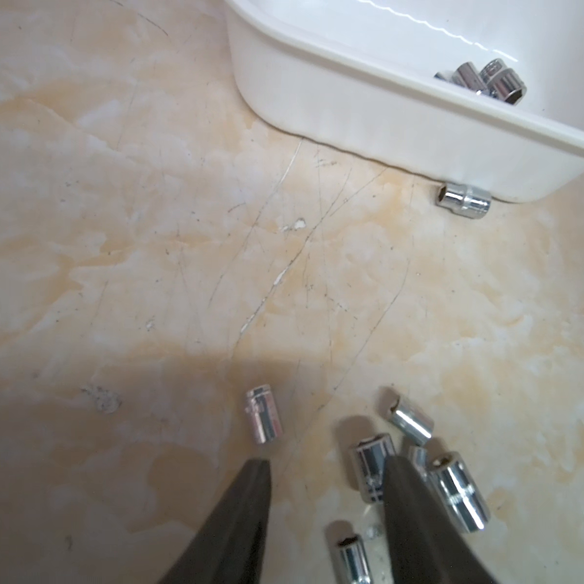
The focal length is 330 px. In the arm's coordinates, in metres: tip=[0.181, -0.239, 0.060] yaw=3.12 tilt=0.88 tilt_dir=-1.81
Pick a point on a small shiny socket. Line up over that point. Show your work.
Small shiny socket: at (260, 398)
Going straight down, the gripper lands at: (295, 459)
Error right in the image ≈ -0.017 m
Error up in the image ≈ 0.023 m
Image right, in the arm's axes = (cos(yaw), sin(yaw)) = (cos(3.12), sin(3.12)) = (-1.000, 0.022)
Image up, in the arm's axes = (-sin(yaw), cos(yaw)) = (-0.022, -1.000)
Move = error right · image right + error up · image up = -0.017 · (-1.000, 0.022) + 0.023 · (-0.022, -1.000) = (0.016, -0.023) m
New position = tip + move = (0.181, -0.239) + (0.016, -0.023) = (0.197, -0.262) m
Length of the move = √(0.016² + (-0.023)²) = 0.028 m
Lined up before moving (within 0.02 m)? 0.028 ≥ 0.02, so no
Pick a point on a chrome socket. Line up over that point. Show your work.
Chrome socket: at (464, 199)
Going straight down, the gripper lands at: (295, 459)
Error right in the image ≈ 0.097 m
Error up in the image ≈ 0.132 m
Image right, in the arm's axes = (cos(yaw), sin(yaw)) = (cos(3.12), sin(3.12)) = (-1.000, 0.022)
Image up, in the arm's axes = (-sin(yaw), cos(yaw)) = (-0.022, -1.000)
Move = error right · image right + error up · image up = 0.097 · (-1.000, 0.022) + 0.132 · (-0.022, -1.000) = (-0.100, -0.130) m
New position = tip + move = (0.181, -0.239) + (-0.100, -0.130) = (0.081, -0.369) m
Length of the move = √((-0.100)² + (-0.130)²) = 0.164 m
Lined up before moving (within 0.02 m)? 0.164 ≥ 0.02, so no
